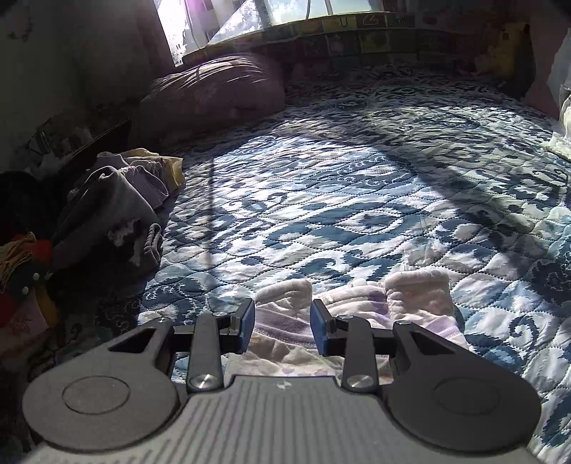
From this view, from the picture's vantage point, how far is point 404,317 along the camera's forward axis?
0.21 metres

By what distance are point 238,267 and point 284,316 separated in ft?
0.46

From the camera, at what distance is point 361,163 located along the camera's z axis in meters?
0.49

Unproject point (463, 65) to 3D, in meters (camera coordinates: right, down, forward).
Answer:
(1.066, -1.029, 1.026)

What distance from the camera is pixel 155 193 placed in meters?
0.52

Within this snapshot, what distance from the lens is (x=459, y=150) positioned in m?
0.45

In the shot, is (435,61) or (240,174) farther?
(435,61)

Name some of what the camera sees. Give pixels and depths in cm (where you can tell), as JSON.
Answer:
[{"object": "blue-and-white quilted bedspread", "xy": [356, 214], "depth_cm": 37.1}, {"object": "window", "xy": [285, 13]}, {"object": "dark purple pillow", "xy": [214, 93], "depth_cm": 91.4}]

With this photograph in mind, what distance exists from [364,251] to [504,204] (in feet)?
0.83

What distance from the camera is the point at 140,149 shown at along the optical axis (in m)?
0.61

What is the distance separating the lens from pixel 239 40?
3.833 ft

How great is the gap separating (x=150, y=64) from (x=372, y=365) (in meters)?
1.93

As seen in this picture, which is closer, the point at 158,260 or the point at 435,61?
the point at 158,260

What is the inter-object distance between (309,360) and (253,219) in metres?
0.29

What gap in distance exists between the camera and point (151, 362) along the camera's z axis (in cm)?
5.8

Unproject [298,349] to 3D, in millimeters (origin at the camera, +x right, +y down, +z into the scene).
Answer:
(12, 80, 185)

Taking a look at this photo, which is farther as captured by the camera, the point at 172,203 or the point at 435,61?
the point at 435,61

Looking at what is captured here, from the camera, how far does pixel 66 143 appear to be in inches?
46.71
